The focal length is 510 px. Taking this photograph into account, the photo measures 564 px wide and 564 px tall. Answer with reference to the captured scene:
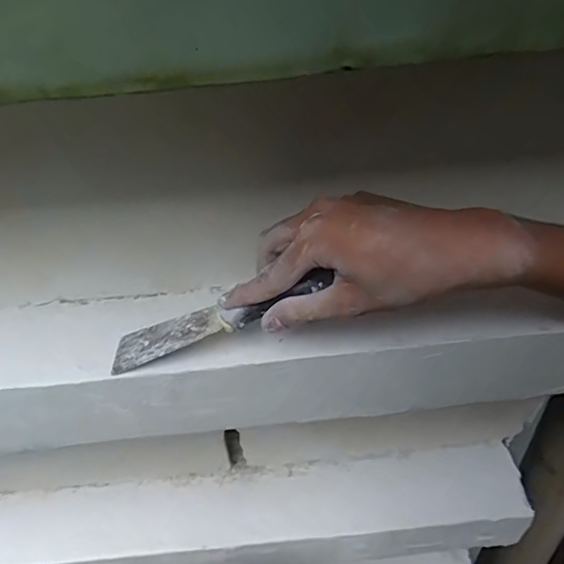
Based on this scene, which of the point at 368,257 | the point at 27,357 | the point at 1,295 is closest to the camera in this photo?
the point at 368,257

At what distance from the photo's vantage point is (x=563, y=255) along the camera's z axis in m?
0.282

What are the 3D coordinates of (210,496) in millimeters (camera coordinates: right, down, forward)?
(-82, 246, 584)

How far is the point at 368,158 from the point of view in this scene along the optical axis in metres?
0.392

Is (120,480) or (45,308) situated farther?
(120,480)

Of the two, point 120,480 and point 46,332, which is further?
point 120,480

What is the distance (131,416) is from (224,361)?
0.089 m

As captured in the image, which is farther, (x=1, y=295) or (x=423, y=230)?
(x=1, y=295)

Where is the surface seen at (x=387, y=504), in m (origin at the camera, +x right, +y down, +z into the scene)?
(0.117, 0.246, 0.562)

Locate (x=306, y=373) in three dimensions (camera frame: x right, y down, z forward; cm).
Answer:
(1.8, 6.7, 37.3)

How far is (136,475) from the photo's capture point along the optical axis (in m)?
0.602

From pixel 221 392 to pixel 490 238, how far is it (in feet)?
0.710

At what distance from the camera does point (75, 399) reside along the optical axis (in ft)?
1.203

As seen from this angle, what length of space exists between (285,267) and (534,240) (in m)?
0.141

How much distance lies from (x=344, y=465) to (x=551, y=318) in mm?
322

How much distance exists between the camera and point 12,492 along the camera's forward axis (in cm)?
59.4

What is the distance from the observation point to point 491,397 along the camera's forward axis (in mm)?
410

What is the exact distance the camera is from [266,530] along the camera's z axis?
0.552m

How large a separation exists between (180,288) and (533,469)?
0.629 m

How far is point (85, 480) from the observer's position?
60.0 centimetres

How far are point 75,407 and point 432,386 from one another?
0.884 feet

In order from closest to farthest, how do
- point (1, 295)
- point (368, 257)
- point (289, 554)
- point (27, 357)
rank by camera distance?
point (368, 257) < point (27, 357) < point (1, 295) < point (289, 554)

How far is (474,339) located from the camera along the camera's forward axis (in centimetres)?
35.9
